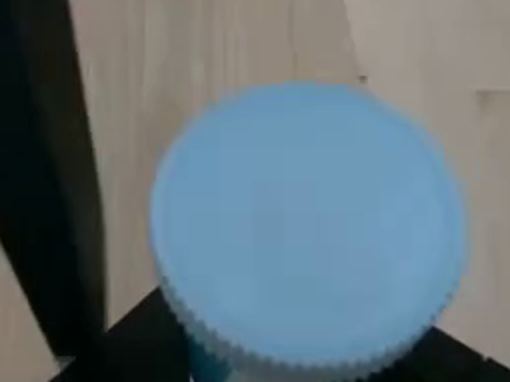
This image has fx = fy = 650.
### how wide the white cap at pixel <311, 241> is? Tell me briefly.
Somewhere near 2.5 cm.

